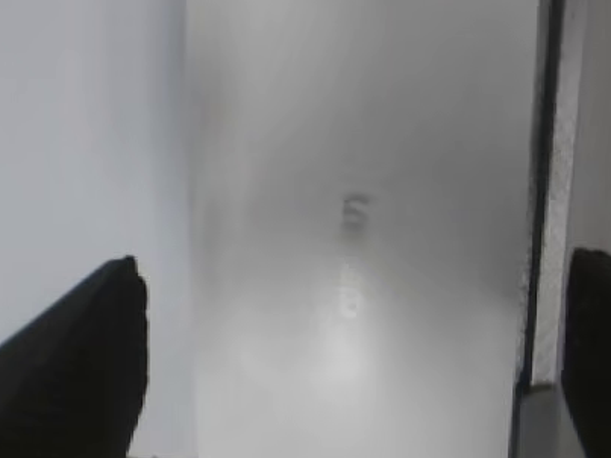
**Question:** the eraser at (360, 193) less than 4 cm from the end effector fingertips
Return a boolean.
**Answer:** True

